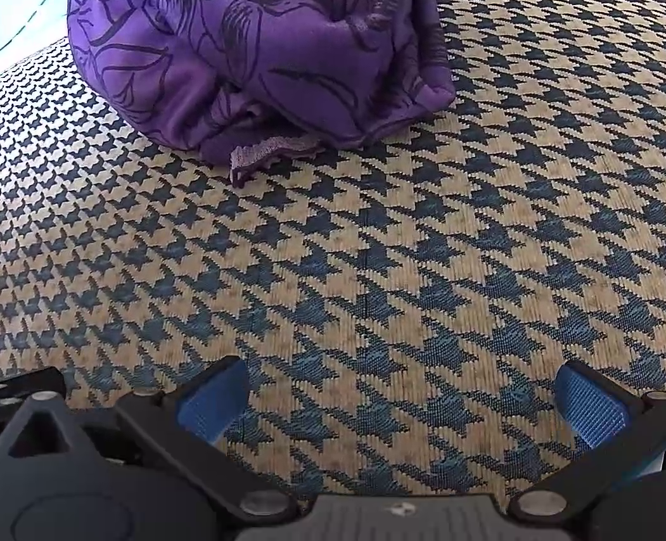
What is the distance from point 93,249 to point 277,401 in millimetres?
146

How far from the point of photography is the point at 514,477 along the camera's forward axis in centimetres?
13.0

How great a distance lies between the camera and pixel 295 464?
151 millimetres

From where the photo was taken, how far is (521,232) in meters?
0.18

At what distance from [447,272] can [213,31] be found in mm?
149

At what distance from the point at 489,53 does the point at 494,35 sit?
0.02 meters

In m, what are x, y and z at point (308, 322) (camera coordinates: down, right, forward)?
(0.020, -0.009, 0.180)

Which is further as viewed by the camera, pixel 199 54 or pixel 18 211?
pixel 18 211

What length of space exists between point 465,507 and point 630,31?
311mm

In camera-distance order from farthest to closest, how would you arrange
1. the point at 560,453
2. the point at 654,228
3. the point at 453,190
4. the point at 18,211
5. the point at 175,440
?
the point at 18,211 > the point at 453,190 > the point at 654,228 > the point at 560,453 > the point at 175,440

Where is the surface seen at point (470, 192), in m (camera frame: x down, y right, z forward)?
(-0.033, 0.059, 0.195)

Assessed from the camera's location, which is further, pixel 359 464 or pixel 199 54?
pixel 199 54

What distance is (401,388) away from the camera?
0.515 ft

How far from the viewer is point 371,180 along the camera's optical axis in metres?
0.21

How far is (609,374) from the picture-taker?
138 millimetres

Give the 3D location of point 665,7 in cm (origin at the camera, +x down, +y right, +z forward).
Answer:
(-19.3, 23.6, 24.1)

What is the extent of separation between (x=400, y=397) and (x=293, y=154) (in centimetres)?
12.9

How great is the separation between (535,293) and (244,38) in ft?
0.50

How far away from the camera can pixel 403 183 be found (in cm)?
20.9

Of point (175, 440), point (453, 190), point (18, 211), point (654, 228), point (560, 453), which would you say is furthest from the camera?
point (18, 211)

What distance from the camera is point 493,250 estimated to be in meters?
0.18

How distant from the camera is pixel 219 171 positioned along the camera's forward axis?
0.814 ft

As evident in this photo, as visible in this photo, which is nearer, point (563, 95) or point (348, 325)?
point (348, 325)
